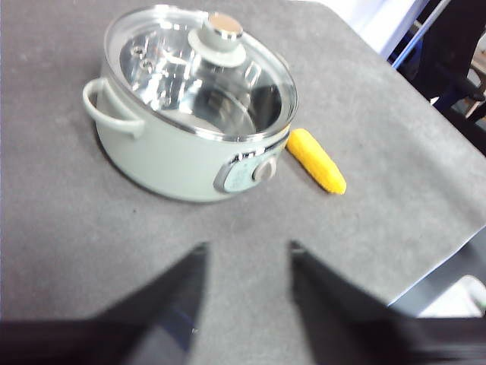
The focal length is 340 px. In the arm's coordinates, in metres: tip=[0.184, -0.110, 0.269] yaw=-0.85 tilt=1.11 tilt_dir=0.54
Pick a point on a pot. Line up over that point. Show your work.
Pot: at (178, 144)
Going straight down, the gripper lands: below the picture
Offset right in the picture ≈ -0.026 m
Offset up in the picture ≈ 0.200 m
Picture right, in the arm's axes = (cos(yaw), sin(yaw)) = (cos(-0.85), sin(-0.85)) = (0.660, -0.751)
Picture up, in the arm's axes = (-sin(yaw), cos(yaw)) = (0.751, 0.660)
Move = offset right * picture right + offset up * picture up = -0.026 * (0.660, -0.751) + 0.200 * (0.751, 0.660) = (0.133, 0.152) m
Target = tip + move = (0.184, -0.110) + (0.133, 0.152) = (0.317, 0.042) m
Length of the move = sqrt(0.133^2 + 0.152^2) = 0.202 m
Lined up already (within 0.02 m)? 0.202 >= 0.02, so no
